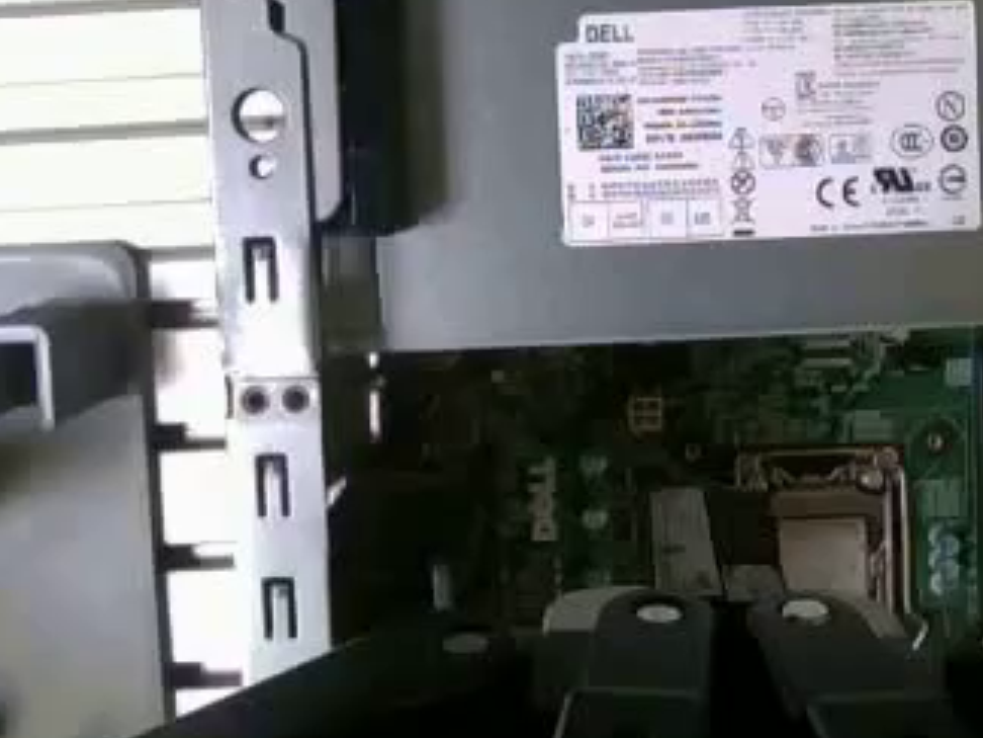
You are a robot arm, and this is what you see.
Guess the length of the paper label near (x=711, y=123).
Around 77mm
